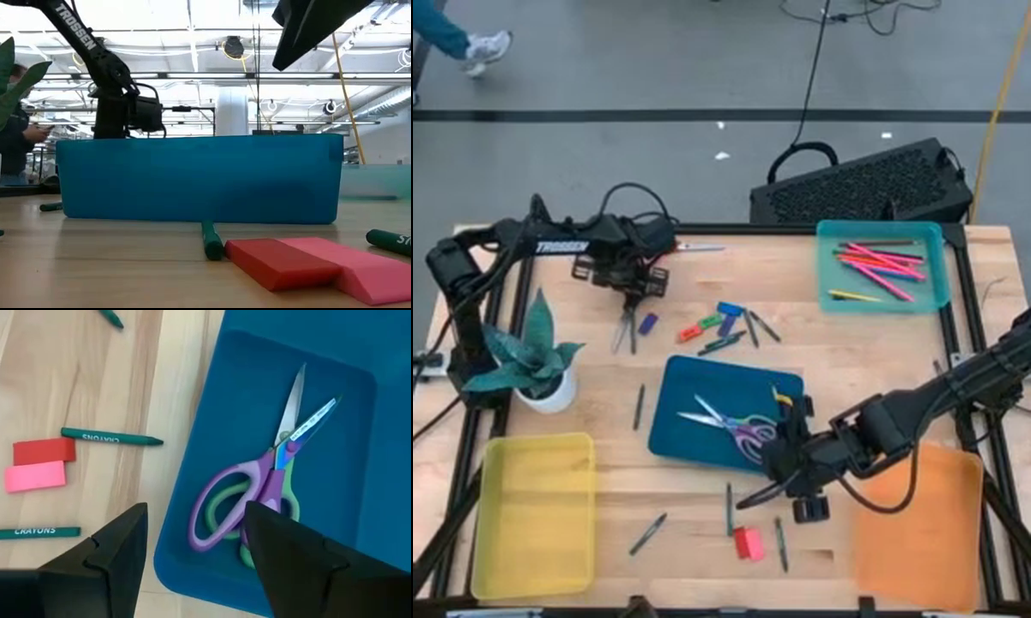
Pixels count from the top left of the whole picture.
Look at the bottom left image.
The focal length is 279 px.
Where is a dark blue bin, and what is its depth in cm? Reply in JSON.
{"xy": [373, 438], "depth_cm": 26.2}
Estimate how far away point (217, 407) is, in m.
0.257
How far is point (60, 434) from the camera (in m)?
0.239
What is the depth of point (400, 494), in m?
0.222
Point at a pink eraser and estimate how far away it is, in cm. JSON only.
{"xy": [35, 477], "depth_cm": 22.7}
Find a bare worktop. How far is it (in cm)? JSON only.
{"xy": [22, 378], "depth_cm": 24.9}
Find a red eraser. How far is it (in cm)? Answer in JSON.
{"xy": [44, 450], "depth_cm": 23.2}
